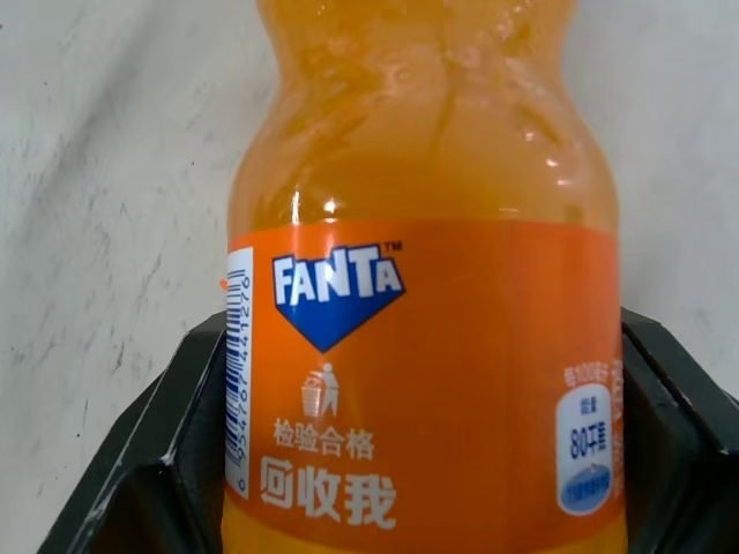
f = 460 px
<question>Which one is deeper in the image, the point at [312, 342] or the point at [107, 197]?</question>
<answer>the point at [107, 197]</answer>
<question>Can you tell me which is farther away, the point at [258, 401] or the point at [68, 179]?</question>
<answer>the point at [68, 179]</answer>
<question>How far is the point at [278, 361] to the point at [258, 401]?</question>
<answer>0.007 m</answer>
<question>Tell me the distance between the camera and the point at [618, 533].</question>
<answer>0.063 m</answer>
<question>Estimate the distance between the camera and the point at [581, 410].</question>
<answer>0.059 m</answer>
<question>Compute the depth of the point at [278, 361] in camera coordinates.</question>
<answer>0.061 m</answer>
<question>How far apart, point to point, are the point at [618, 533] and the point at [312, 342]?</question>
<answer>0.051 m</answer>
